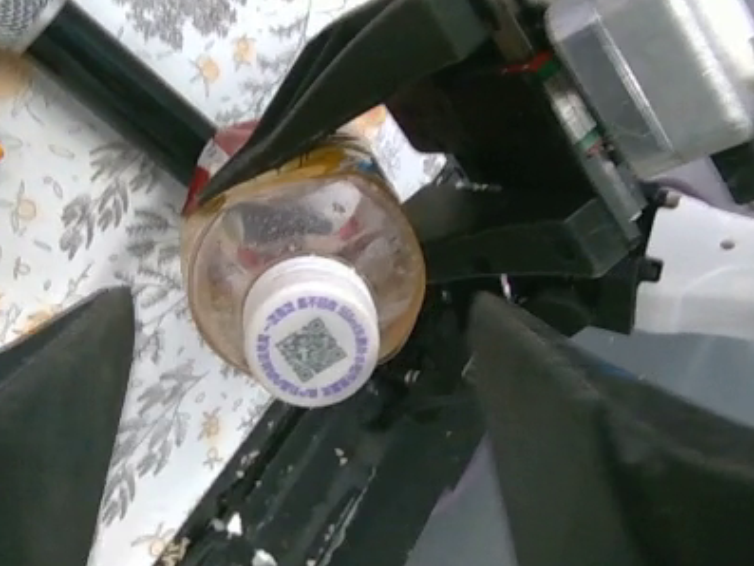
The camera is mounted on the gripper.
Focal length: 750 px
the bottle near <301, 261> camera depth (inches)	7
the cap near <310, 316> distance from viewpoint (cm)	16
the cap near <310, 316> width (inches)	1
